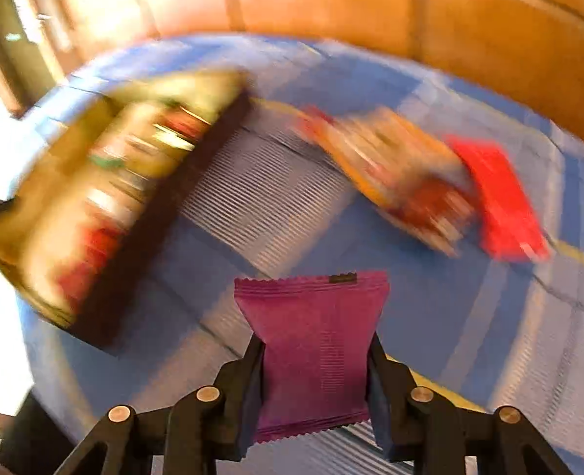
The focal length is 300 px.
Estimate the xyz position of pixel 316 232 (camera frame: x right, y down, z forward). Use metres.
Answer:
(0.018, -0.004, 0.215)

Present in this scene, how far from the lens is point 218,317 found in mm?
184

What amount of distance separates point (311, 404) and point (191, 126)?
0.277 meters

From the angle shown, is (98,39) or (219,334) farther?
(98,39)

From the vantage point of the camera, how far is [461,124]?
0.889ft

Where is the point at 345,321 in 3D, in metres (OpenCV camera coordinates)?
(0.018, 0.028, 0.096)

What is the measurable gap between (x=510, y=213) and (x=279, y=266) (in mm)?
185

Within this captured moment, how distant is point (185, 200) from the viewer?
237 millimetres

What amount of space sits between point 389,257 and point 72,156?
432mm

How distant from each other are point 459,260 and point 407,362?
84 millimetres

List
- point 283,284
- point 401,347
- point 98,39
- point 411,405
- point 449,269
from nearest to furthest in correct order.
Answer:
1. point 411,405
2. point 283,284
3. point 401,347
4. point 449,269
5. point 98,39

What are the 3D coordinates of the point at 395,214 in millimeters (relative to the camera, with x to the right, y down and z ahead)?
(68, -16, 189)

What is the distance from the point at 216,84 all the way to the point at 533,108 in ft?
1.388

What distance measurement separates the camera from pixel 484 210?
0.644 feet

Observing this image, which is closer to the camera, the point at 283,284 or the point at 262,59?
the point at 283,284

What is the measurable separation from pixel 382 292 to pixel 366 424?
9.1 centimetres

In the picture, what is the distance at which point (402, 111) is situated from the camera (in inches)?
11.31

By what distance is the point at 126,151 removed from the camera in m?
0.265

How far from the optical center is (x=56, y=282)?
0.218 meters

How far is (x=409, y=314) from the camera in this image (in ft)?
0.570

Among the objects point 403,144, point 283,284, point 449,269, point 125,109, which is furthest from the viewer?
point 125,109

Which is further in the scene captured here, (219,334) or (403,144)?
(403,144)

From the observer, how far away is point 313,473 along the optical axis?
0.413 feet
